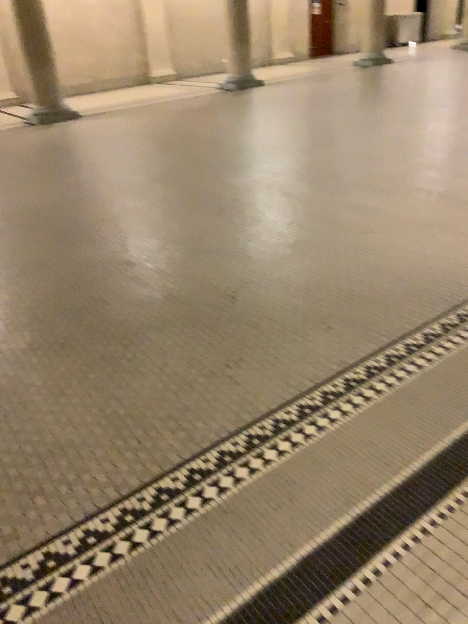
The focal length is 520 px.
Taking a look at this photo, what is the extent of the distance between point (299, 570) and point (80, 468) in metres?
0.82

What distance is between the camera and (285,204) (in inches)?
162

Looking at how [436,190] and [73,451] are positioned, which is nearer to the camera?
[73,451]

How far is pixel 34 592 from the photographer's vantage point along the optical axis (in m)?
1.40

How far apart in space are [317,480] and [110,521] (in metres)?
0.66

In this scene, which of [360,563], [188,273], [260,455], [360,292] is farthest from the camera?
[188,273]

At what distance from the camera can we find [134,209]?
4258 millimetres

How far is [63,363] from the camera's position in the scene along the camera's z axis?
2.38 m

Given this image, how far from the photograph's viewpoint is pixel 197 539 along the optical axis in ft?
4.93

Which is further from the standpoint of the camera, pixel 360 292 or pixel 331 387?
pixel 360 292

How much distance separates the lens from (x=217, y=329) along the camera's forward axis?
8.30ft

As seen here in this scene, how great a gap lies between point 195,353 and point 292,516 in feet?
3.22

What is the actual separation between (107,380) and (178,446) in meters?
0.56

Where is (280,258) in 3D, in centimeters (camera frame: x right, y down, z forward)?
(29, -29, 320)

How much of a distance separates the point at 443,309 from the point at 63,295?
2065 mm

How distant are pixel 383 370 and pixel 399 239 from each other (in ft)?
4.80

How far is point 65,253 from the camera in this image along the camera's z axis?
356 centimetres

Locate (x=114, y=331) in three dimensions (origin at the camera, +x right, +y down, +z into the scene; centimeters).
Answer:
(-59, 13, 260)

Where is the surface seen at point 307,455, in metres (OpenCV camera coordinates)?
(0.25, 0.51, 1.76)

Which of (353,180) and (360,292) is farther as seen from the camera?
(353,180)

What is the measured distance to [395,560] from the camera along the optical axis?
139 cm

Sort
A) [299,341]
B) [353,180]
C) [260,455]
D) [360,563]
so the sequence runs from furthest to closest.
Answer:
[353,180] → [299,341] → [260,455] → [360,563]

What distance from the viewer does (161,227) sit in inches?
152
